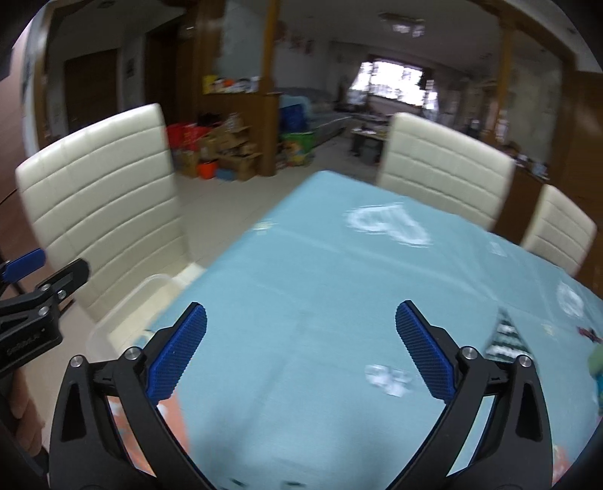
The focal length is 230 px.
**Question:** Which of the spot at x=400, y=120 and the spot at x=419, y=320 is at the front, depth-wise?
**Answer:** spot at x=419, y=320

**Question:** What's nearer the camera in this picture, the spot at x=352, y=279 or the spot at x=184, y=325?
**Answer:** spot at x=184, y=325

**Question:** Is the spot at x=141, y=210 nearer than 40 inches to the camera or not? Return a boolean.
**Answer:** True

